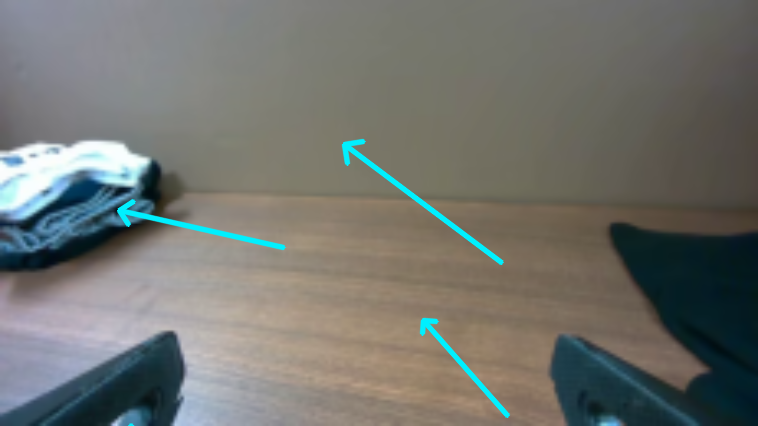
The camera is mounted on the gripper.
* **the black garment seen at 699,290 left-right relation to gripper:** right
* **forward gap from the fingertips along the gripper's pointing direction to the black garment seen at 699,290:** 24.0 centimetres
